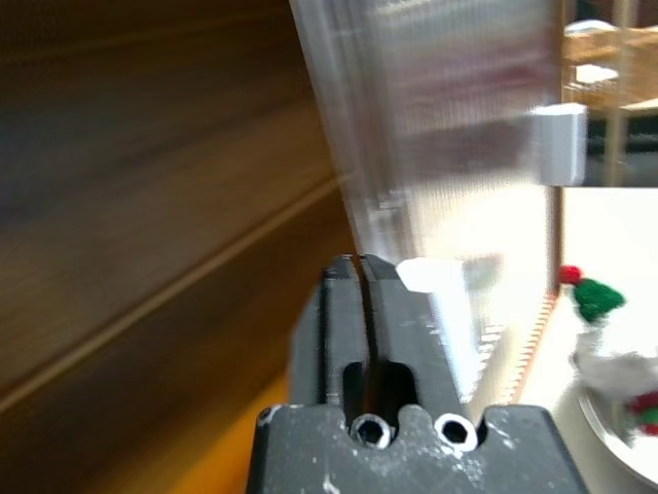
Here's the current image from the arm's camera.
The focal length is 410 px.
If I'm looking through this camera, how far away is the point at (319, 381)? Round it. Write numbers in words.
seven centimetres
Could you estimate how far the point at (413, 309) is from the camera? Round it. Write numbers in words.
eight centimetres
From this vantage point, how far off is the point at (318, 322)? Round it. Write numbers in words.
eight centimetres
